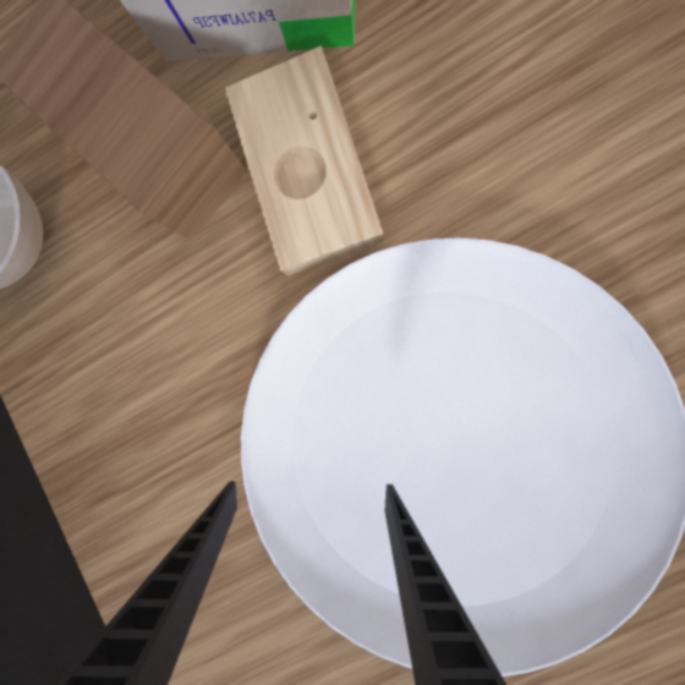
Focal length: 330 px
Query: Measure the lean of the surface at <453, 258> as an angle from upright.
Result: 66 degrees
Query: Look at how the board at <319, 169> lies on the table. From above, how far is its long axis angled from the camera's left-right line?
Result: 72 degrees
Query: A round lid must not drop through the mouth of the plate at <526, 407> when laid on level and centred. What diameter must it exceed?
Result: 0.21 meters
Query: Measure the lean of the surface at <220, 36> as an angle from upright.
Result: 0 degrees
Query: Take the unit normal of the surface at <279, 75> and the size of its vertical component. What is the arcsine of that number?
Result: 90 degrees
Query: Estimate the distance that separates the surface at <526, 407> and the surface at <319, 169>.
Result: 0.17 meters
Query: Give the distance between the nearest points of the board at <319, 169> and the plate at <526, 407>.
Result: 0.01 meters
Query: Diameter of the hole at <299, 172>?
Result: 0.03 meters
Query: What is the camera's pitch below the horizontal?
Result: 83 degrees
